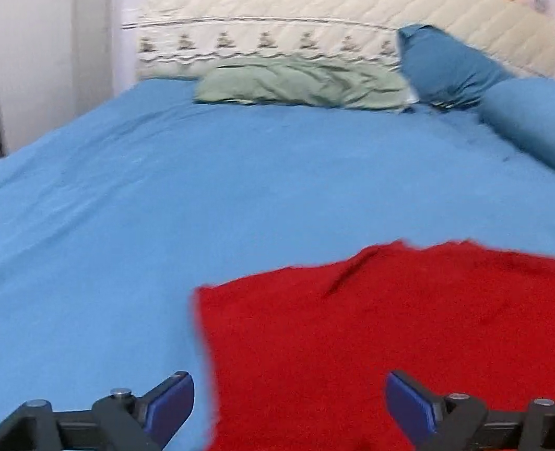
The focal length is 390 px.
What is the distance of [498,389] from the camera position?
19.9 centimetres

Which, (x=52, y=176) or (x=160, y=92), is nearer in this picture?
(x=52, y=176)

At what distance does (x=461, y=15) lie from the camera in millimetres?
1255

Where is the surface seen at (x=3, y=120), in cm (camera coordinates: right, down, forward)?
(-69.9, -30.3, 79.3)

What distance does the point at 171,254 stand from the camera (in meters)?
0.34

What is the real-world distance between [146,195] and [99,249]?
5.13 inches

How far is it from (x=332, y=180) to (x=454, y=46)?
1075mm

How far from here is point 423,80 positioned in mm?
1219

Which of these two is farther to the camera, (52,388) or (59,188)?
(59,188)

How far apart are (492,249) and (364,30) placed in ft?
4.04

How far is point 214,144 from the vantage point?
26.24 inches

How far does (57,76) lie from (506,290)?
1.32m

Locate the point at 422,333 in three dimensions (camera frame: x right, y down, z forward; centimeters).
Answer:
(10.2, 7.4, 25.0)

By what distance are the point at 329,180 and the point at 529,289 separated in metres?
0.30

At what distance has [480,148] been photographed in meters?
0.80

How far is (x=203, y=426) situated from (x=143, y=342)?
3.16 inches

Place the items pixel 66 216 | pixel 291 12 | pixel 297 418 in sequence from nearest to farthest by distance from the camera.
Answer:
pixel 297 418, pixel 66 216, pixel 291 12

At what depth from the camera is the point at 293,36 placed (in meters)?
1.34

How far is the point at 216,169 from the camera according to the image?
546 millimetres

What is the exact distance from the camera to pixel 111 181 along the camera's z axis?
496 millimetres

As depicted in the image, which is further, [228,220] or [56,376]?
[228,220]

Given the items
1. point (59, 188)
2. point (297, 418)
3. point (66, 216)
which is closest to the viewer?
point (297, 418)

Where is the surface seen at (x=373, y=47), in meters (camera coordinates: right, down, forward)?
(0.348, -0.687, 1.329)
